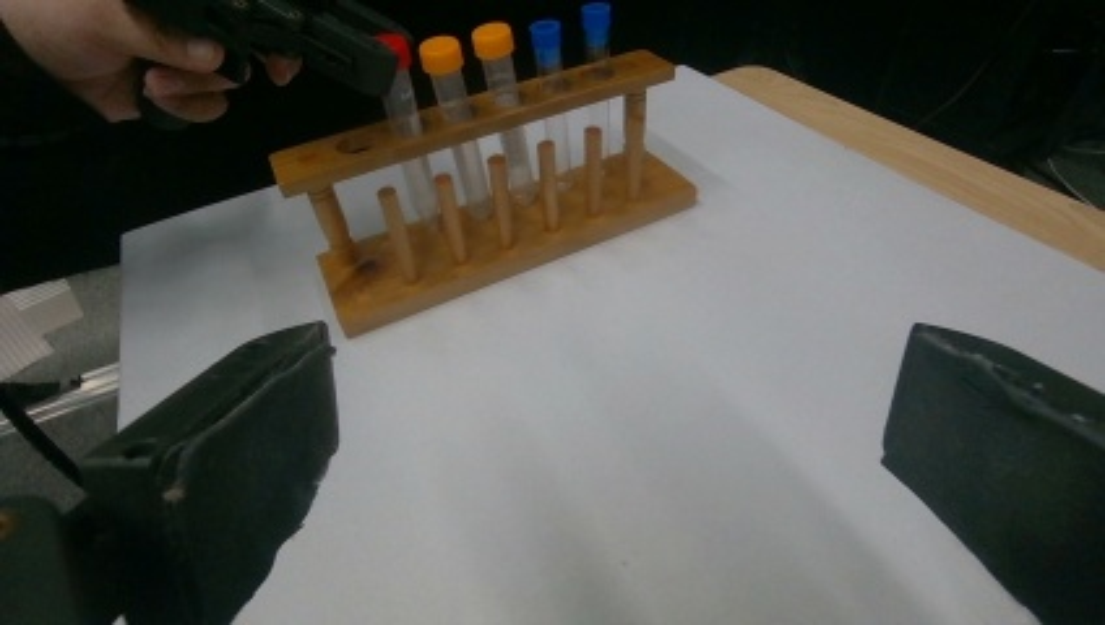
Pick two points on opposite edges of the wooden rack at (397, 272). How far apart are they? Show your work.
Actual size ≈ 20.0 cm
Edge pixels: (329, 240), (643, 135)
Apparent size = √((643 − 329)² + (240 − 135)²) = 331 px
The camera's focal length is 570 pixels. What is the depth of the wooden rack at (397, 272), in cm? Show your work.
Distance = focal length × actual size ÷ apparent size = 570 × 20.0 ÷ 331 = 34.4 cm
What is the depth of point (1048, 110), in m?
1.285
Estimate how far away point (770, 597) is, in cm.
20.6
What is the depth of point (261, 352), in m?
0.077
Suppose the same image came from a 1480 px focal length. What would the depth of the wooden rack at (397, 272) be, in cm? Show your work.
Distance = focal length × actual size ÷ apparent size = 1480 × 20.0 ÷ 331 = 89.4 cm
